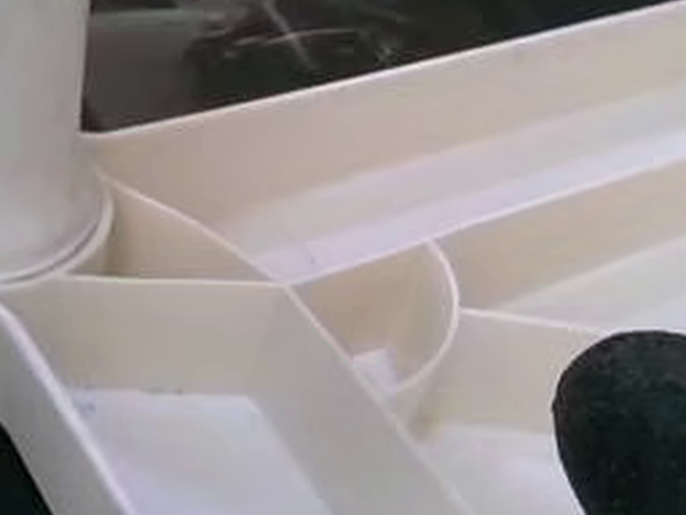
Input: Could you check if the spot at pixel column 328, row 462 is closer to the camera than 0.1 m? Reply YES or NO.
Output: NO
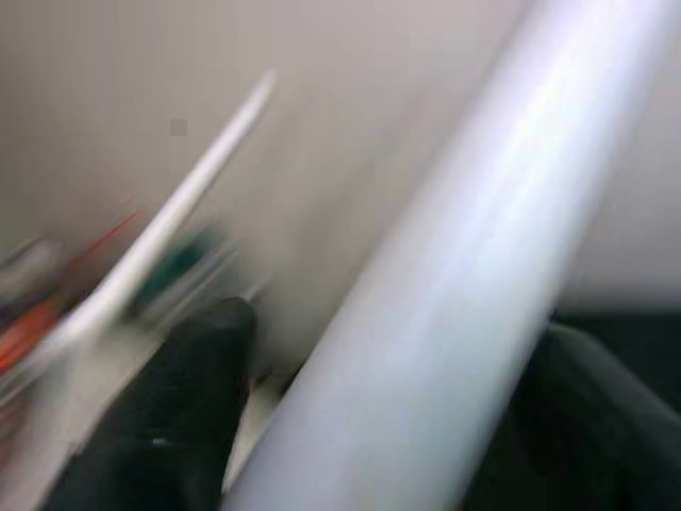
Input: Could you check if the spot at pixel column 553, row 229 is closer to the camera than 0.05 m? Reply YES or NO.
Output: NO
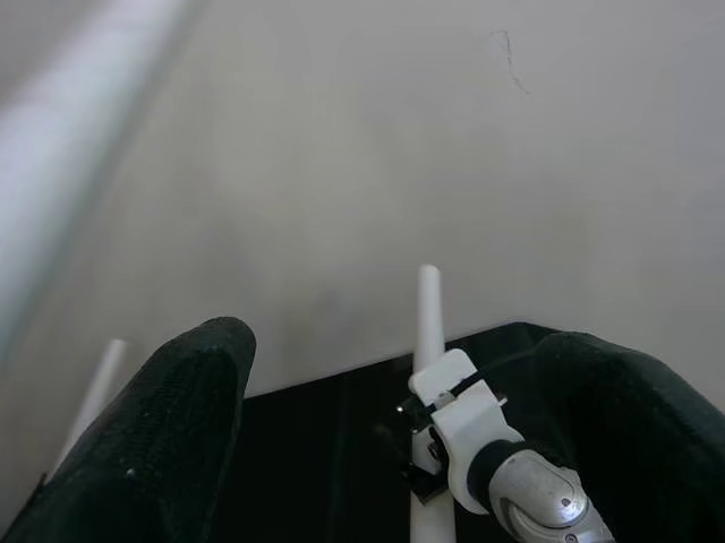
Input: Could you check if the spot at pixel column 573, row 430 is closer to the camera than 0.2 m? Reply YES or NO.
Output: YES
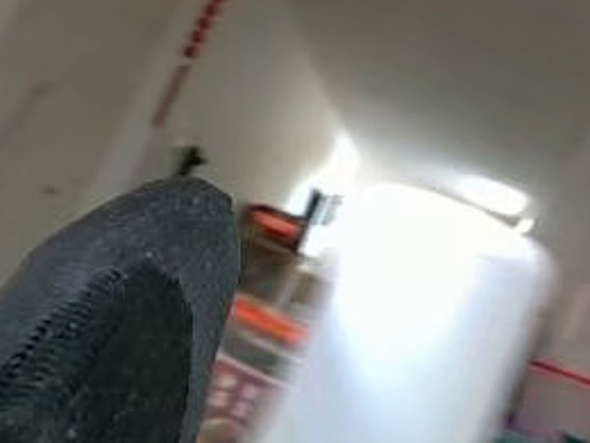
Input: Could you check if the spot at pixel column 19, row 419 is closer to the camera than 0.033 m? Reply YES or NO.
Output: NO
